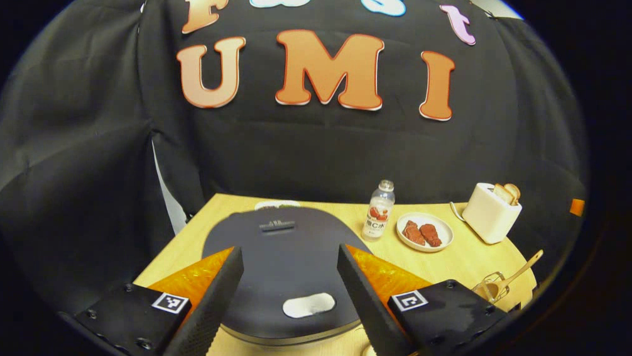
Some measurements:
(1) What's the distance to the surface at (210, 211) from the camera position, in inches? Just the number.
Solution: 25.1
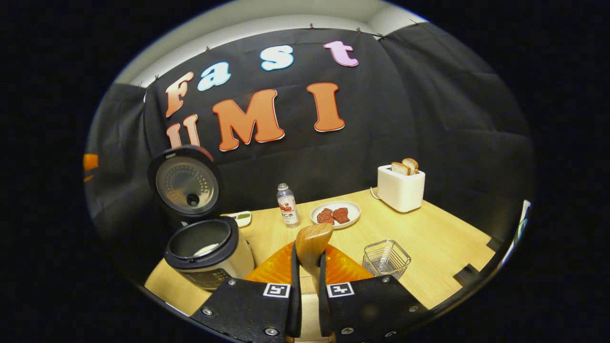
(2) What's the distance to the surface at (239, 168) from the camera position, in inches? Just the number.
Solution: 30.2
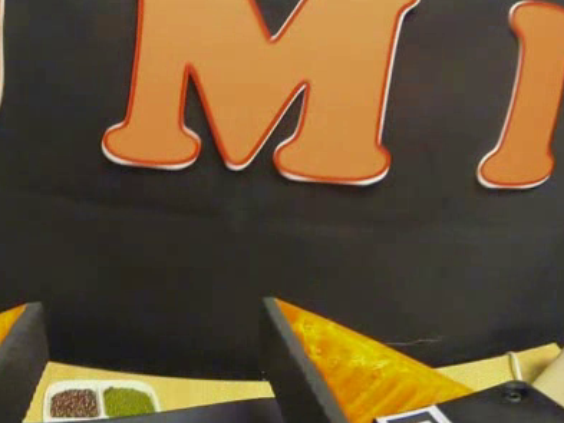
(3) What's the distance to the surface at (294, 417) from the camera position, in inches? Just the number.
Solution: 4.7
